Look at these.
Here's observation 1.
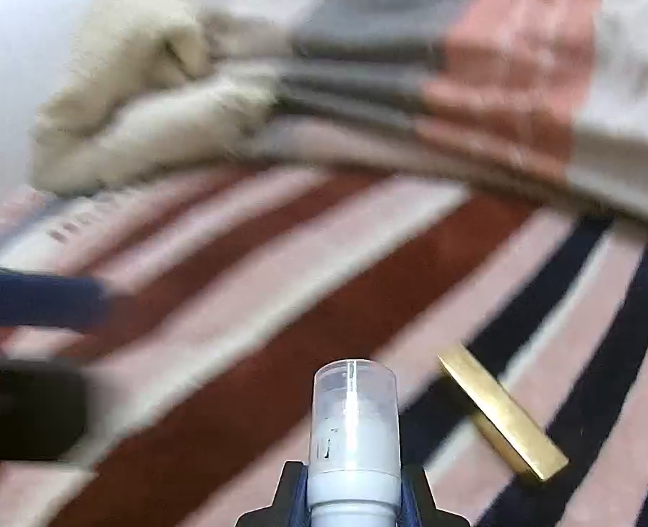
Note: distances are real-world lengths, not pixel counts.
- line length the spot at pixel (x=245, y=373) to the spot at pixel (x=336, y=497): 6.8 inches
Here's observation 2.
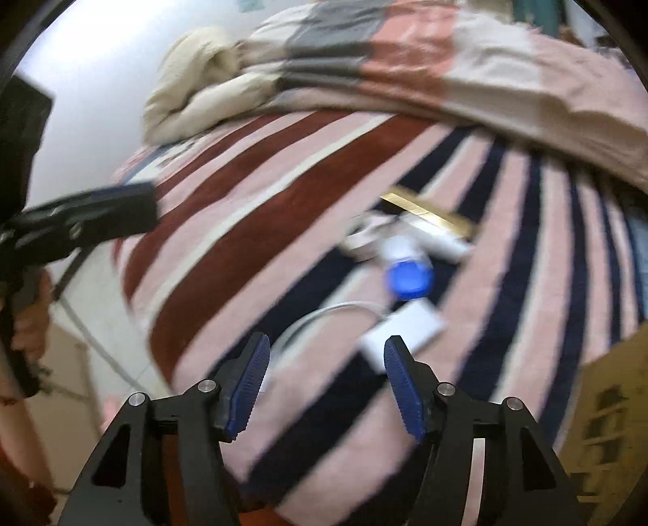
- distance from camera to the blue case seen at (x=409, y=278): 6.6 inches
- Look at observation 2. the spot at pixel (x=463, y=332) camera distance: 5.8 inches
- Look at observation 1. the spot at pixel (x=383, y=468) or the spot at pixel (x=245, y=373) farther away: the spot at pixel (x=245, y=373)
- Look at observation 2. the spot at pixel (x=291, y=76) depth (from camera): 15.8 inches
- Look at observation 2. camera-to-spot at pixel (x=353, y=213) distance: 9.0 inches
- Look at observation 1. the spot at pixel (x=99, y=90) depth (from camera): 21.8 inches
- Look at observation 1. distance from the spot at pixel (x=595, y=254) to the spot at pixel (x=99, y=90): 25.1 inches
